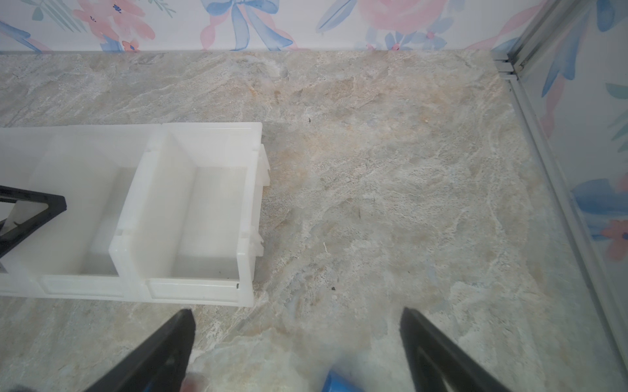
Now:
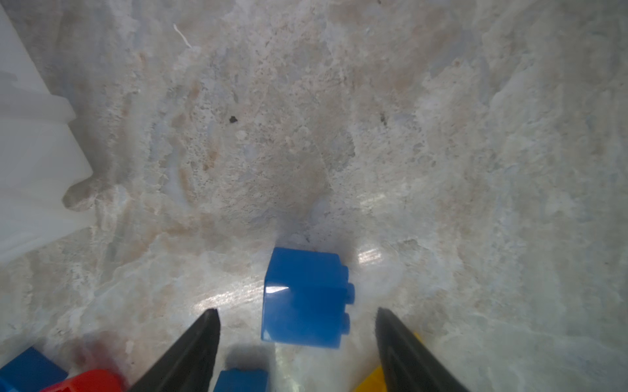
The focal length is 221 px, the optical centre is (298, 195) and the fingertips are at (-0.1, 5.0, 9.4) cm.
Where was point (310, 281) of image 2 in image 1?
out of view
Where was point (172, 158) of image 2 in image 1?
[298, 292]
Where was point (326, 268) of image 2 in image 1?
out of view
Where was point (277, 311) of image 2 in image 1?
out of view
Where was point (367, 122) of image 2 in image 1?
[396, 320]
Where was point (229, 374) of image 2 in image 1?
out of view
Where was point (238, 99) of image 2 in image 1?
[339, 281]
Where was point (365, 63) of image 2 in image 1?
[399, 293]
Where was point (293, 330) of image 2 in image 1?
out of view
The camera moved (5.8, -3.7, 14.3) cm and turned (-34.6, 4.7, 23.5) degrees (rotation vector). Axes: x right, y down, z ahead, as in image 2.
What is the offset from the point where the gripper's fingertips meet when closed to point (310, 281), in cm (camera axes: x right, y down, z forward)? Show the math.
In image 1: out of view, so can't triangulate
Estimated depth: about 10.2 cm
Right of the camera: about 0.5 cm
Down from the camera: about 3.7 cm
Offset = (right, down, depth) - fingertips = (0.5, 3.7, 10.2) - (-0.1, 5.0, 9.4) = (0.6, -1.3, 0.8) cm
If I closed now, would that point be between the fingertips? maybe
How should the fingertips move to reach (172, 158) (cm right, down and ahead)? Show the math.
In image 1: (298, 292)
Lens distortion: small
Corrected for the turn = (298, 292) rotated by (34.6, -4.7, -23.5) degrees = (290, 152)
Shift in x = 290 - 172 = 118 px
Pixels from centre = 290 - 298 = -8 px
Depth = (focal length * move right - pixels from centre * move ahead) / shift = (221 * 5.8 - (-8) * 14.3) / 118 = (1281.8 - (-114.4)) / 118 = 1396.2 / 118 = 11.8 cm
Right of the camera: about -6.7 cm
Down from the camera: about -1.8 cm
Offset = (right, down, depth) - fingertips = (-6.7, -1.8, 11.8) - (-0.1, 5.0, 9.4) = (-6.6, -6.8, 2.4) cm
If I closed now, would that point be between the fingertips? no
